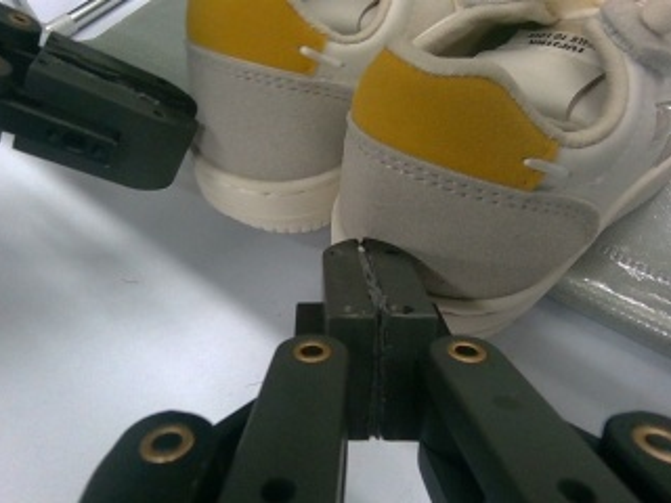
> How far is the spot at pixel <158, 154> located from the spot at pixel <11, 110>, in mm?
Approximately 34 millimeters
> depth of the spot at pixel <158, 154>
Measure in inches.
Approximately 5 inches
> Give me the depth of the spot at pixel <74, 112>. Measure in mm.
Approximately 109 millimeters
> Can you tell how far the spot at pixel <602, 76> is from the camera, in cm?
Approximately 10 centimeters
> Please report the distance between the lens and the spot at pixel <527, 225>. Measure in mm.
Approximately 104 millimeters
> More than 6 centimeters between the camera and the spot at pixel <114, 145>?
Yes
